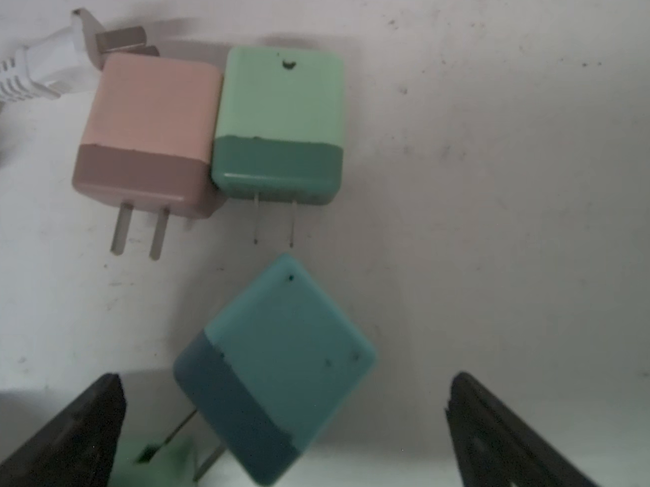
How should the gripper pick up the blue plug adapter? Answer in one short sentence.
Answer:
Grip it by two opposite sides of its plastic body and keep the jaws off the metal prongs.
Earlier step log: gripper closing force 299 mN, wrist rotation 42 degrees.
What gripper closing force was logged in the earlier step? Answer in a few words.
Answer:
299 mN
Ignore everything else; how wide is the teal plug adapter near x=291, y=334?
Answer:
4.5 centimetres
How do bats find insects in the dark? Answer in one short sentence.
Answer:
Many bats make high-pitched calls and listen for the echoes that bounce off insects.
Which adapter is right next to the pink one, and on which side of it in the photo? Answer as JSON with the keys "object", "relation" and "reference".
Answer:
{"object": "light green adapter", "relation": "right of", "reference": "pink adapter"}
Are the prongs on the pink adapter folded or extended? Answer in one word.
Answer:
Extended
